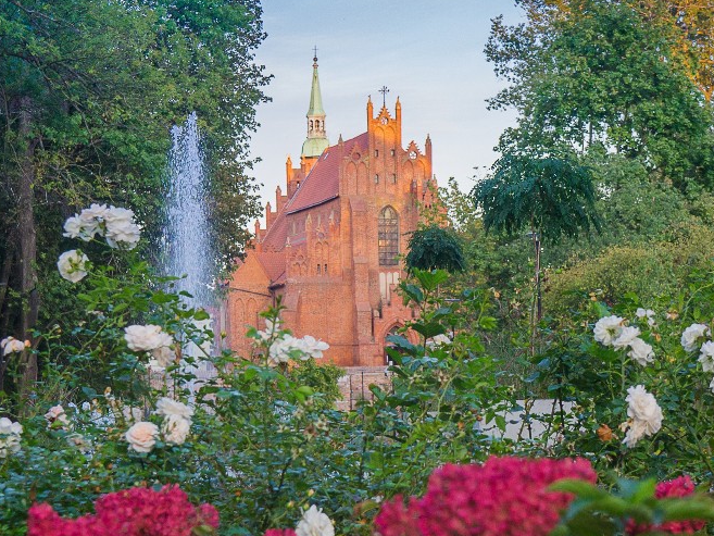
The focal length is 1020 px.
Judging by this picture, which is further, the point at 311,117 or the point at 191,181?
the point at 311,117

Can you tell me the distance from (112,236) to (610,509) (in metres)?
2.86

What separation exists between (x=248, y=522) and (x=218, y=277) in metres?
22.4

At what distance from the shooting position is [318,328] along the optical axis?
1914 inches

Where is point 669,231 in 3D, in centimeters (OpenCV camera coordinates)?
(757, -89, 2478)

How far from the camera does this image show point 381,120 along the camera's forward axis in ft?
168

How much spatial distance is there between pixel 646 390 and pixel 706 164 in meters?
25.1

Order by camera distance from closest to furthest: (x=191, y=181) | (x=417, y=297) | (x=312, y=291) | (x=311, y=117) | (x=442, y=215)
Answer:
(x=417, y=297), (x=191, y=181), (x=442, y=215), (x=312, y=291), (x=311, y=117)

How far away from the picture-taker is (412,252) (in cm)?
1852

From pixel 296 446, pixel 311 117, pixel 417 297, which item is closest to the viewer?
pixel 296 446

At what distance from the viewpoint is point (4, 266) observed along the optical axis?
21.2 meters

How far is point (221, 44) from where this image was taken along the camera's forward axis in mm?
25492

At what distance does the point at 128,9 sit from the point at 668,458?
68.1ft

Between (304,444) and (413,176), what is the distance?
158 feet

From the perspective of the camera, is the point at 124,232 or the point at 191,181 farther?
the point at 191,181

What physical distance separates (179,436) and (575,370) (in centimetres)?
182

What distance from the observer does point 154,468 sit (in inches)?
122

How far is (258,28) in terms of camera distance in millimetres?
26579

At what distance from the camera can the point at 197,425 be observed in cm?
353

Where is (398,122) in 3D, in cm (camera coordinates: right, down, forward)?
(207, -729, 5149)

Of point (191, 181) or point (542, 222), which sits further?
point (191, 181)

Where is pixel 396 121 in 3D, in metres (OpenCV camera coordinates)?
(1.95, -7.33, 51.40)

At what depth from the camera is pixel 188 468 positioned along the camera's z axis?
323 centimetres
